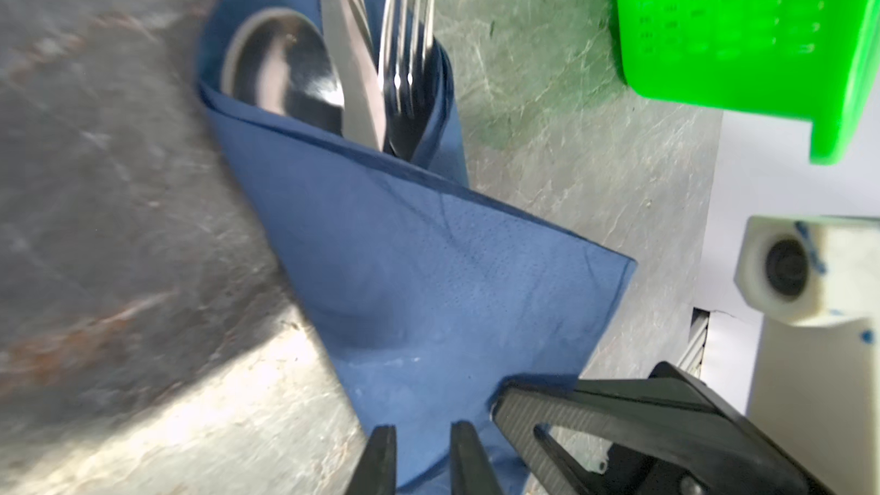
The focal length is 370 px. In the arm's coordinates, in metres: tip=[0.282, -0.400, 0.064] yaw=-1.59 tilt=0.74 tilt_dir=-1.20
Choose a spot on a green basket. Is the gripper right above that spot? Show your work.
Green basket: pixel (756, 2)
Where the gripper would land: (331, 375)
Offset right in the image ≈ 0.158 m
Offset up in the image ≈ 0.125 m
Image right, in the arm's axes = (cos(yaw), sin(yaw)) = (cos(-1.59), sin(-1.59)) = (-0.019, -1.000)
Image up, in the arm's axes = (-sin(yaw), cos(yaw)) = (1.000, -0.019)
Move = offset right * image right + offset up * image up = 0.158 * (-0.019, -1.000) + 0.125 * (1.000, -0.019) = (0.122, -0.160) m
Target = tip + move = (0.282, -0.400) + (0.122, -0.160) = (0.404, -0.560) m
Distance to move = sqrt(0.122^2 + (-0.160)^2) = 0.201 m
Lined up (within 0.02 m)? 0.201 >= 0.02, so no
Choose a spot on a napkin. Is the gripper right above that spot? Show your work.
Napkin: pixel (451, 295)
Where the gripper would land: (331, 375)
Offset right in the image ≈ 0.029 m
Offset up in the image ≈ 0.028 m
Image right, in the arm's axes = (cos(yaw), sin(yaw)) = (cos(-1.59), sin(-1.59)) = (-0.019, -1.000)
Image up, in the arm's axes = (-sin(yaw), cos(yaw)) = (1.000, -0.019)
Move = offset right * image right + offset up * image up = 0.029 * (-0.019, -1.000) + 0.028 * (1.000, -0.019) = (0.027, -0.030) m
Target = tip + move = (0.282, -0.400) + (0.027, -0.030) = (0.309, -0.430) m
Distance to move = sqrt(0.027^2 + (-0.030)^2) = 0.040 m
Lined up (within 0.02 m)? 0.040 >= 0.02, so no
